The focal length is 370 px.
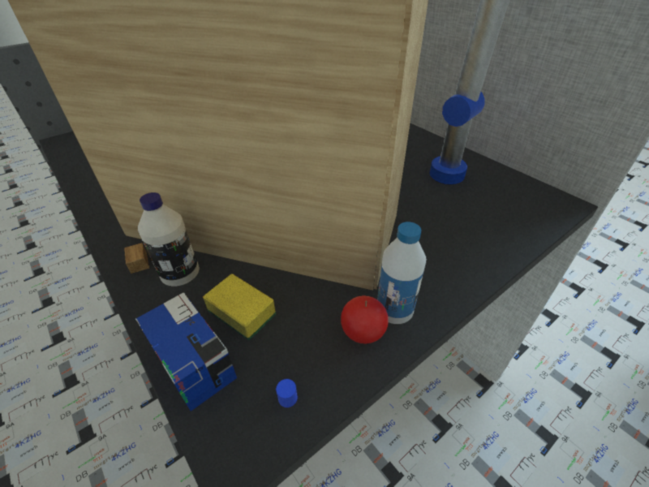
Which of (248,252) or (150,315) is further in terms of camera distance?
(248,252)

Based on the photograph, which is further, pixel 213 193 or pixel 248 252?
pixel 248 252

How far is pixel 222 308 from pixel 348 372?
0.21 meters

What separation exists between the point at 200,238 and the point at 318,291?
239mm

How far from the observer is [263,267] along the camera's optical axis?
672 millimetres

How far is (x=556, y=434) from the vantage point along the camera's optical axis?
46.00 inches

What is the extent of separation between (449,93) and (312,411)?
84.2cm

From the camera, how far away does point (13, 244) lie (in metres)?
1.86

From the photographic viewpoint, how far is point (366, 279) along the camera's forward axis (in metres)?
0.62

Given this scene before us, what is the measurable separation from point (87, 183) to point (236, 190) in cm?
53.5

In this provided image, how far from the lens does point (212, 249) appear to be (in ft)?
2.26

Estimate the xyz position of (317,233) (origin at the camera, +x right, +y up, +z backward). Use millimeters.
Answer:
(-11, 16, -580)

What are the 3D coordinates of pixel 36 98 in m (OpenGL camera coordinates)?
(-0.780, 0.392, -1.001)

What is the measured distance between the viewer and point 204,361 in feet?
1.48

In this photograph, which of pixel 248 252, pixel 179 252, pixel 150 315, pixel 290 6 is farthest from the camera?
pixel 248 252

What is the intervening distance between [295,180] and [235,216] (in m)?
0.14

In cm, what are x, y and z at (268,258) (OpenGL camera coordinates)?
(-10.0, -2.7, -65.7)

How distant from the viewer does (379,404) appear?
1246 mm

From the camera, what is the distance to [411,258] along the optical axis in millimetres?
494

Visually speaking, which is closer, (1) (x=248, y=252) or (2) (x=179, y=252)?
(2) (x=179, y=252)

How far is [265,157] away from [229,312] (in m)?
0.23

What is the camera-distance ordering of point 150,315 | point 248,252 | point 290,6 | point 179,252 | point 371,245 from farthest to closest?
point 248,252
point 179,252
point 371,245
point 150,315
point 290,6

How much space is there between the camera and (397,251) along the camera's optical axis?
0.50 m
